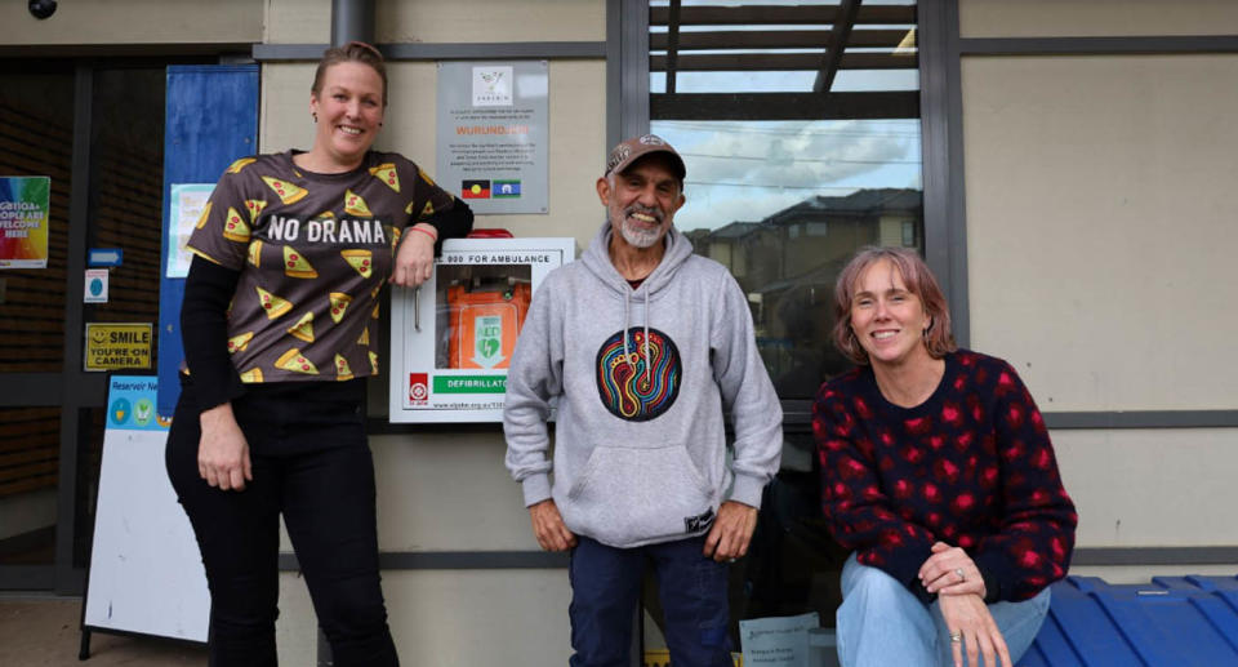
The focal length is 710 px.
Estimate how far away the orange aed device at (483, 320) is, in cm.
244.9
